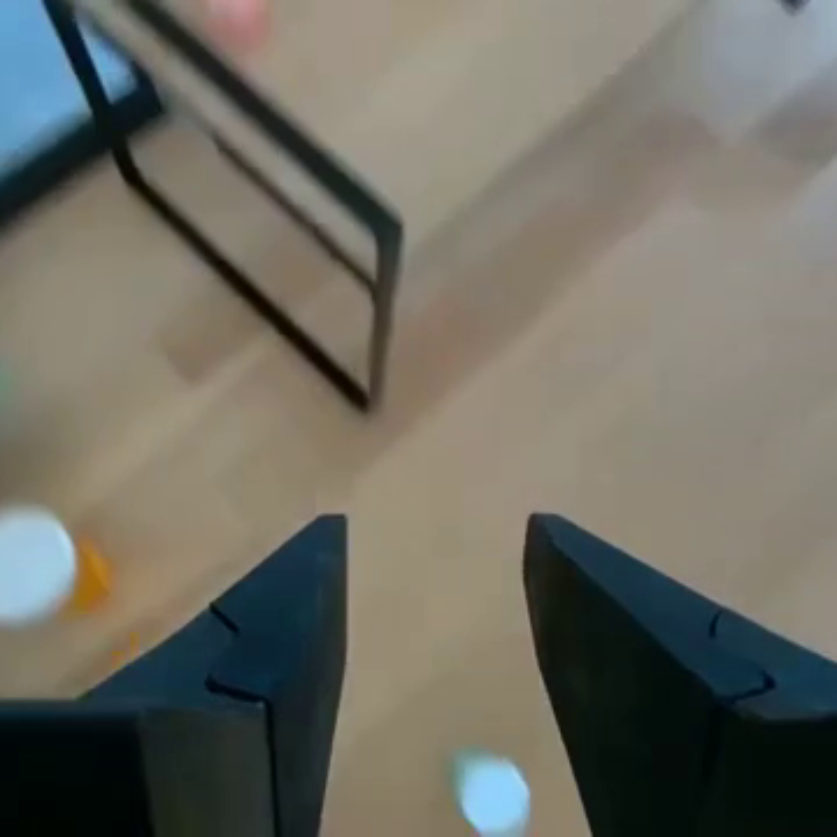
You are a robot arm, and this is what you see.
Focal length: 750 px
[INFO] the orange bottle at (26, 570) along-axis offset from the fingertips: 0.17 m
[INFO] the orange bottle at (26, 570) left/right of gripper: left
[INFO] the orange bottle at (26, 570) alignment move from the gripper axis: 0.15 m to the left, then 0.10 m down
